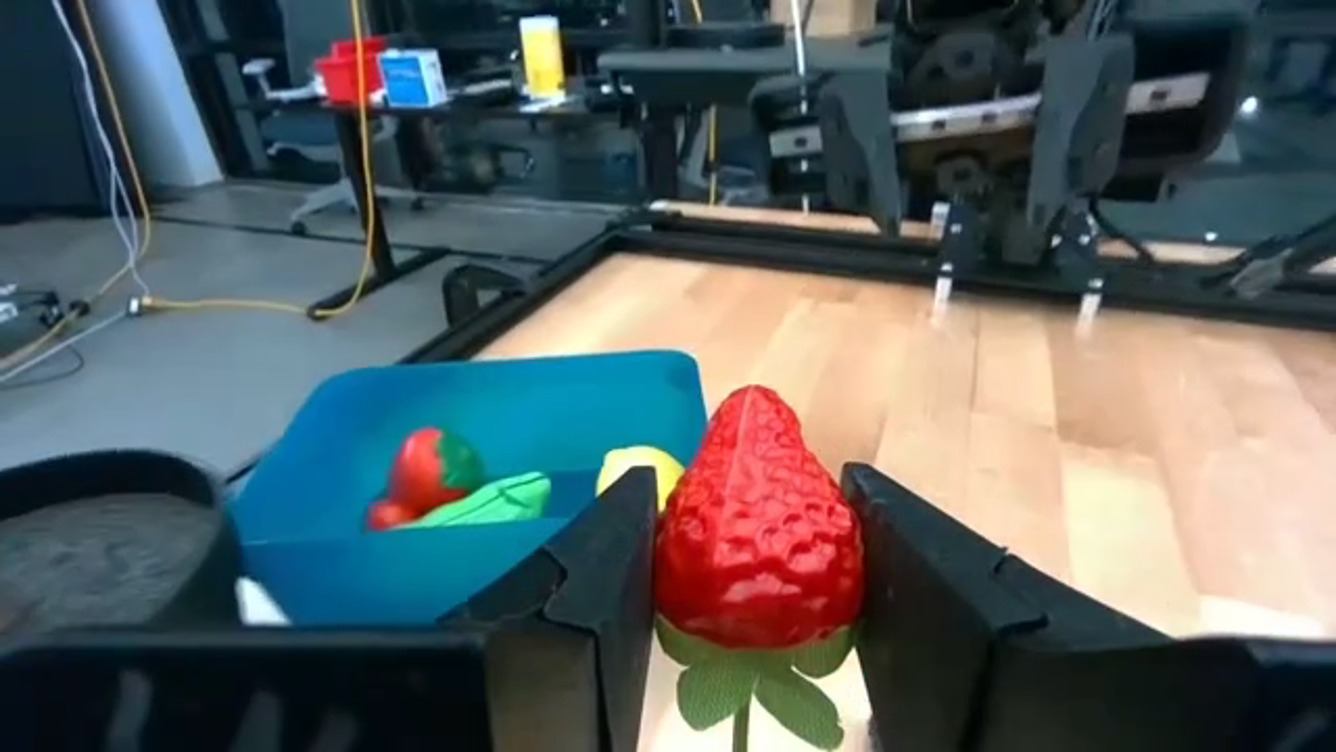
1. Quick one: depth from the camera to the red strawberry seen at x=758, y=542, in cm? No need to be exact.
Somewhere near 8 cm.
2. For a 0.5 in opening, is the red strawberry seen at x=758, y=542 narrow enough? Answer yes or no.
No.
